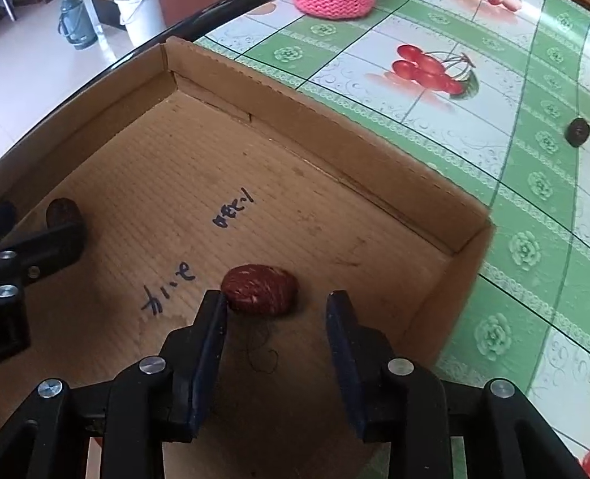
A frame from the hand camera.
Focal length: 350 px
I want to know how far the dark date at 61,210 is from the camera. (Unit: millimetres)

140 mm

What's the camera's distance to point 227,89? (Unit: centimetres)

17.1 cm

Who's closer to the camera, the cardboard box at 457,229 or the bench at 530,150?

The cardboard box

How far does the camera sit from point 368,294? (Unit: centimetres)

14.1 cm

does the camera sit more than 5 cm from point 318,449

Yes

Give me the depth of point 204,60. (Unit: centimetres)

16.5 cm

